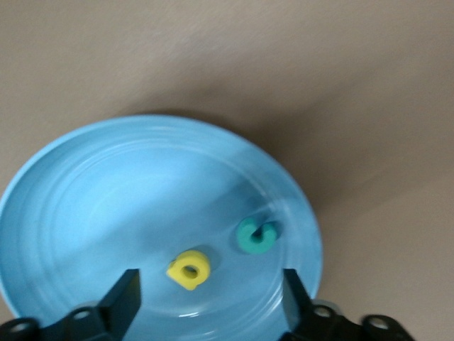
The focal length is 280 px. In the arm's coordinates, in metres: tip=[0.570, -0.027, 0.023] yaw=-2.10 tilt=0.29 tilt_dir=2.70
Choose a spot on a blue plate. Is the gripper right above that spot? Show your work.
Blue plate: at (107, 192)
Spot straight below the gripper: (213, 252)
Gap right in the image ~ -0.064 m
Gap up in the image ~ 0.046 m
Image right, in the arm's axes = (cos(yaw), sin(yaw)) = (cos(-2.10), sin(-2.10)) = (-0.505, -0.863)
Image up, in the arm's axes = (-sin(yaw), cos(yaw)) = (0.863, -0.505)
Move = gap right * image right + gap up * image up = -0.064 * (-0.505, -0.863) + 0.046 * (0.863, -0.505) = (0.072, 0.032) m
New position = tip + move = (0.570, -0.027) + (0.072, 0.032) = (0.642, 0.005) m
Length of the move = sqrt(0.072**2 + 0.032**2) = 0.079 m
Lined up (within 0.02 m)? 0.079 >= 0.02, so no
